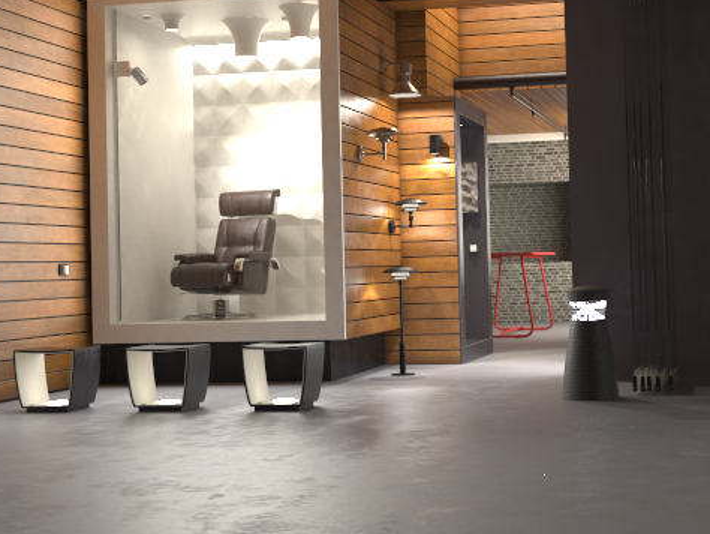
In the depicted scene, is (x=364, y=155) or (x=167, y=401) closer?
(x=167, y=401)

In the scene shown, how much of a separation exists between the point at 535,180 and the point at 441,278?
7.95m

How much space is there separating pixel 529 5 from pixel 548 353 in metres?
3.33

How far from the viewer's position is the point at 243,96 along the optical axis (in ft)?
39.0

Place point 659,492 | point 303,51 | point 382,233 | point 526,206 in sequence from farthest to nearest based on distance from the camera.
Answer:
1. point 526,206
2. point 303,51
3. point 382,233
4. point 659,492

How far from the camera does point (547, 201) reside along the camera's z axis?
19905 millimetres

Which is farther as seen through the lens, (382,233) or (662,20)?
(382,233)

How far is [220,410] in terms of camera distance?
27.1 feet

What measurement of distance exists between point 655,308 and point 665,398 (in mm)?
585

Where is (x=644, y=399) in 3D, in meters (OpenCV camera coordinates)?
(1.75, 0.81, 7.95)

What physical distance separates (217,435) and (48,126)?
382 centimetres

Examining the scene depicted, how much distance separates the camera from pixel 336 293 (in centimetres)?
988

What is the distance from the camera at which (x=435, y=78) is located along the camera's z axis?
1175 cm

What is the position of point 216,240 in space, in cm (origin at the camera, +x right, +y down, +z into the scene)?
(-117, -23, 1150)

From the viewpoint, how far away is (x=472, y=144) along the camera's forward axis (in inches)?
498

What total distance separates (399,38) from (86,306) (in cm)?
351

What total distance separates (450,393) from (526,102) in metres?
5.62

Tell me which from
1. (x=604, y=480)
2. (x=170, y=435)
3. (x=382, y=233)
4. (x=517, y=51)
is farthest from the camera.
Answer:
(x=517, y=51)

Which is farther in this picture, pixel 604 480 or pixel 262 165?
pixel 262 165

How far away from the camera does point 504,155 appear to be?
62.9ft

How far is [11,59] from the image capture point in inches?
372

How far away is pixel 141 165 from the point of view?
1098 cm

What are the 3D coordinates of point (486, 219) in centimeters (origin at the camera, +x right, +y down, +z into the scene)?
(125, -45, 1261)
